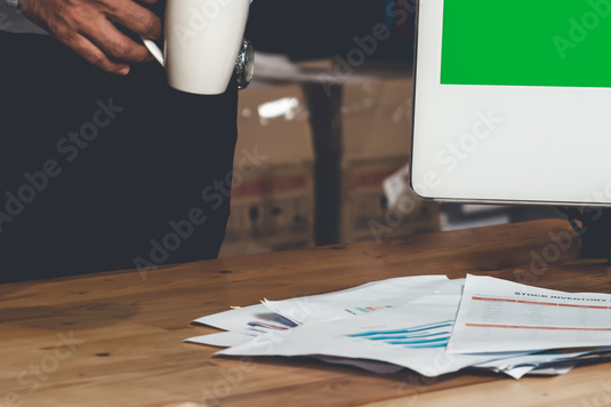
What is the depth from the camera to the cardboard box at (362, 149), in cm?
489.2
